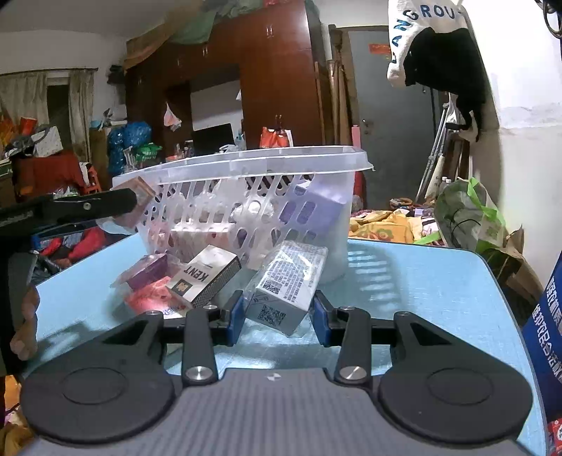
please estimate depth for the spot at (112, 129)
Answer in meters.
2.82 m
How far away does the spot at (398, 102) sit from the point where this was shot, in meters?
2.10 m
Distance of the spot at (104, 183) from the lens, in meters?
3.01 m
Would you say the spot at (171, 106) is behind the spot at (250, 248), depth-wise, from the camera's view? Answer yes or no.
Yes
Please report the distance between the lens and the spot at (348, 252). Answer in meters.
0.32 m
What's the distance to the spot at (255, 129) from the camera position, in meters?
2.43 m
